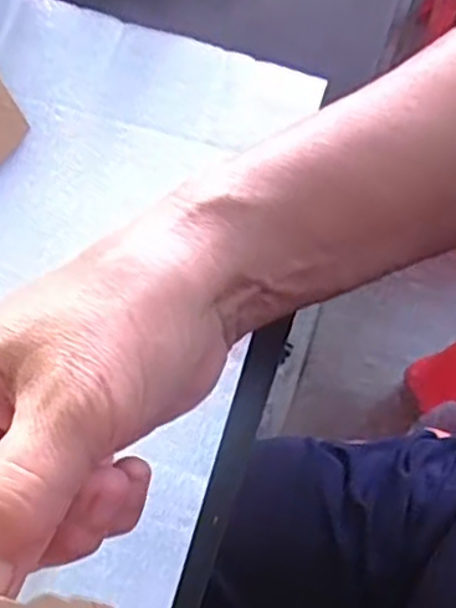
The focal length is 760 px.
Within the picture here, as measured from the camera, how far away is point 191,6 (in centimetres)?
43.4

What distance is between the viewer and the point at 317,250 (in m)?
0.251

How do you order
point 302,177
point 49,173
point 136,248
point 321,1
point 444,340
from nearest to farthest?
point 136,248
point 302,177
point 49,173
point 321,1
point 444,340

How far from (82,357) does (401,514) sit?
0.302m

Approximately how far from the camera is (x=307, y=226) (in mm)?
245

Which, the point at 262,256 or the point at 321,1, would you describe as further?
the point at 321,1

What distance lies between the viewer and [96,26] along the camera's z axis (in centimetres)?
35.1

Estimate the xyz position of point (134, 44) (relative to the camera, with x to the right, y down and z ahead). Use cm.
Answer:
(-4.2, -11.2, 35.0)

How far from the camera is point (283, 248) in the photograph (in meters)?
0.239

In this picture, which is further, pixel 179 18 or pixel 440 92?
pixel 179 18

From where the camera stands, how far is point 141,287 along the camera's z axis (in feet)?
0.665

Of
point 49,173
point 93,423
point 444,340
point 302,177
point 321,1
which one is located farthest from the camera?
point 444,340

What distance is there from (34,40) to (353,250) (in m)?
0.181

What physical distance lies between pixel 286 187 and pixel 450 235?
0.087 m

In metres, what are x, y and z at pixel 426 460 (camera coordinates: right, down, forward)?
(0.122, 0.097, 0.471)

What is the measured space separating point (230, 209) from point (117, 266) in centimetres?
4.0

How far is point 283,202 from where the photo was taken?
0.776 ft

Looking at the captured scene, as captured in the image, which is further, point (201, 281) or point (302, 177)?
point (302, 177)

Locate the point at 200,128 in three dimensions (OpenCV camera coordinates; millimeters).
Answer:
(-12, -73, 335)

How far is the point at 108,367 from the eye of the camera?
0.618 ft

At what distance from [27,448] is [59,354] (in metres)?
0.026

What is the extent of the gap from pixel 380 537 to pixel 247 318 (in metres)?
0.238

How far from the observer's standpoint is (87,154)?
12.75 inches
